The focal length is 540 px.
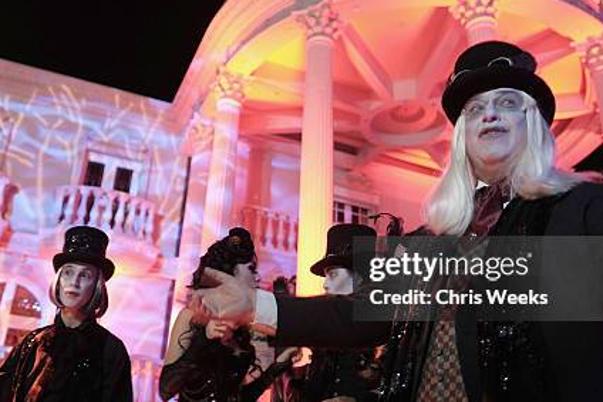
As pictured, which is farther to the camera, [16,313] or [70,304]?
[16,313]

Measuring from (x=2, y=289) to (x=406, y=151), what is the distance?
10748mm

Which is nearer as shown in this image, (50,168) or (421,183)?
(50,168)

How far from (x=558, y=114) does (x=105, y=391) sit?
11.4m

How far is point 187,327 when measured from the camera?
3.37 meters

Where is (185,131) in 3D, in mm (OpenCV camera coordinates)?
(-2964, -1780, 13578)

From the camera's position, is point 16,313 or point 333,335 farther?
point 16,313

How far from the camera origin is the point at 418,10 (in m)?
10.3

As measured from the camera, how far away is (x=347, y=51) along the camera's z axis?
10819 mm

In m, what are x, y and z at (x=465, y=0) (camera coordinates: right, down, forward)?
(2.68, -3.28, 8.84)

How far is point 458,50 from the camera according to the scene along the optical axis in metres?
10.7

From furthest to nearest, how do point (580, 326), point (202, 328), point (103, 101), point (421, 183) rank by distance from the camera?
point (421, 183)
point (103, 101)
point (202, 328)
point (580, 326)

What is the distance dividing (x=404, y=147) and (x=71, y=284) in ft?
37.4

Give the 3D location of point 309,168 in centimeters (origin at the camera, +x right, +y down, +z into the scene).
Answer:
(12, -51, 841)

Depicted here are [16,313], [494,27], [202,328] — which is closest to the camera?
[202,328]

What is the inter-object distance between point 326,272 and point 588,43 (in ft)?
27.5

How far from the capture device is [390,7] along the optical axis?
9686 millimetres

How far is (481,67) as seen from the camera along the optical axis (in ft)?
5.51

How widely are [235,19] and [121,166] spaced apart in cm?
484

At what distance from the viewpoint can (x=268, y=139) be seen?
14.3m

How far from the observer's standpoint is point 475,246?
151cm

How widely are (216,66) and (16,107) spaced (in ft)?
16.4

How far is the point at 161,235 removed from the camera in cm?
1265
